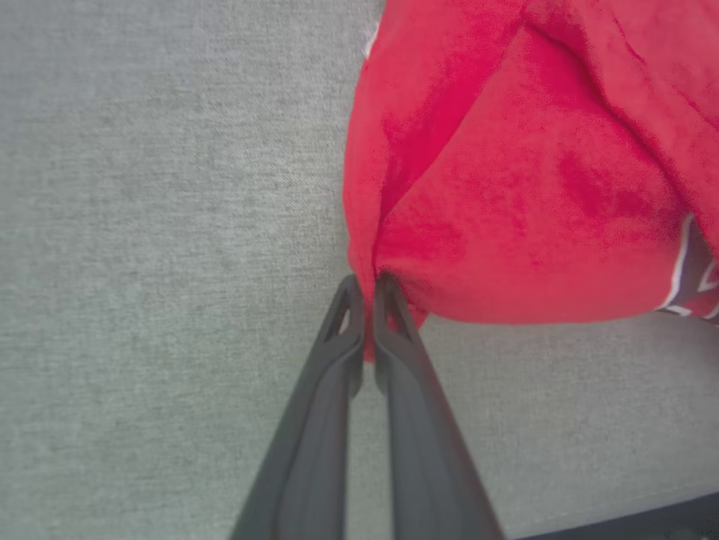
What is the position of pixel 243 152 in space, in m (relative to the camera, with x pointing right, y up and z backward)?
(-0.043, 0.044, -0.137)

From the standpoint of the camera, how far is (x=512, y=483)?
0.451 ft

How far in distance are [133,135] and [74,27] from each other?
56mm

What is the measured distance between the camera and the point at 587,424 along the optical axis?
14.0 centimetres

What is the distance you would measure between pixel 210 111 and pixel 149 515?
0.482ft

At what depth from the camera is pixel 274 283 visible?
0.13 metres

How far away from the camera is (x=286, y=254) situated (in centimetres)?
13.5

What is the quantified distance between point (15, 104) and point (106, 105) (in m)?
0.04

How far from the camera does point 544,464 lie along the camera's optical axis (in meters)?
0.14

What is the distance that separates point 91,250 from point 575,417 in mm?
191

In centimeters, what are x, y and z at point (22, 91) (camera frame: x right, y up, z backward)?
(-12.8, 6.8, -13.8)

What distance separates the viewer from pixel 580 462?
13.9cm

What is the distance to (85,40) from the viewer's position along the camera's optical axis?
14.2 centimetres

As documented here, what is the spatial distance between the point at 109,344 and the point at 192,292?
0.03 meters

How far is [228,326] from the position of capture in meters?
0.13

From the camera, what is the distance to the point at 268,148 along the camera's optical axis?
0.14 metres

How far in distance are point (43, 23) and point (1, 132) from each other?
0.159ft

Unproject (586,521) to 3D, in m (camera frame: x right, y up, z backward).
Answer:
(0.089, -0.099, -0.138)
